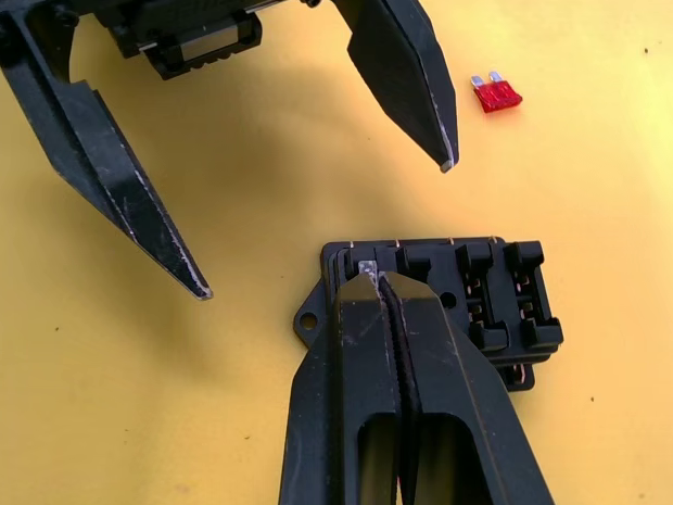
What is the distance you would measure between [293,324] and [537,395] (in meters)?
0.09

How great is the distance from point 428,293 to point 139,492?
0.301 ft

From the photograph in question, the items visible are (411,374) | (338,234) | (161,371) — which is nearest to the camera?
(411,374)

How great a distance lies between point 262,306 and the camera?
0.13 metres

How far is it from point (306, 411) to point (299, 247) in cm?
8.5

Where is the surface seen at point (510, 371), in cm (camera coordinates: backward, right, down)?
(-13.8, 5.7, 3.9)

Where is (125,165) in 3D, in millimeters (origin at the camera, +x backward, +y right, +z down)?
(-98, -49, -20)

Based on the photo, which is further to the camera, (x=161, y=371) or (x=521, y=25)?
(x=521, y=25)

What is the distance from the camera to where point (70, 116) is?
97 millimetres

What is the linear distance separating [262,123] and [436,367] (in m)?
0.12

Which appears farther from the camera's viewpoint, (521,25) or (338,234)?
(521,25)

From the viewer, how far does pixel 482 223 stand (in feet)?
0.53

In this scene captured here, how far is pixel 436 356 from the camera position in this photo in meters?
0.07

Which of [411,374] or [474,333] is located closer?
[411,374]

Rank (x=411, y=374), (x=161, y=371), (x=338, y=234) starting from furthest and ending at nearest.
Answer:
1. (x=338, y=234)
2. (x=161, y=371)
3. (x=411, y=374)

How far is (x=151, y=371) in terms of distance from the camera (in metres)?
0.12

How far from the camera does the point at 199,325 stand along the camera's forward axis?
0.412ft

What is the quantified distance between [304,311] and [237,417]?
0.117 feet

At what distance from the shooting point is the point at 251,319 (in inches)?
5.10

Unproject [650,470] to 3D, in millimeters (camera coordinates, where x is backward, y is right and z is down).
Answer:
(-141, 106, 74)

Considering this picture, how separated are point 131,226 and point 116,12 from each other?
0.06 m

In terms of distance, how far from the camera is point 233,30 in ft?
0.43

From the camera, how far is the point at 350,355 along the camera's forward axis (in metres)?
0.07
